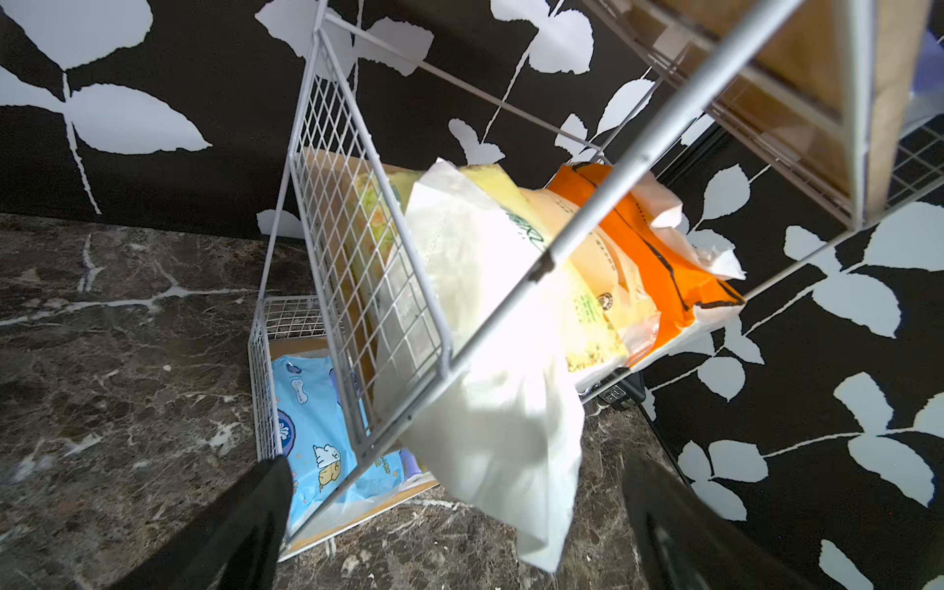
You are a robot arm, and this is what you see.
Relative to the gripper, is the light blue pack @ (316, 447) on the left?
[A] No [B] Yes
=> B
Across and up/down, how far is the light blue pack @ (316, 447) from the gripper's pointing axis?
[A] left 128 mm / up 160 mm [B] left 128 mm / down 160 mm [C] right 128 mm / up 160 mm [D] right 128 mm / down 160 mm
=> B
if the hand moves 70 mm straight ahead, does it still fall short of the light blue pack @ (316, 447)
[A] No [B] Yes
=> B
